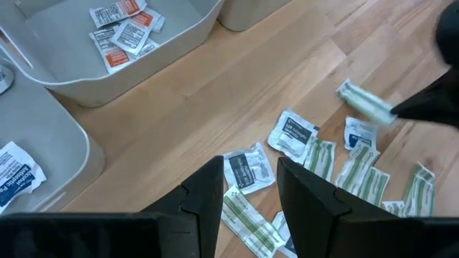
[request] In the photo, does the strip appear to the left of the hand?
[reply] nope
[request] Does the TCP fall short of the strip after 50 centimetres along its heading?
[reply] nope
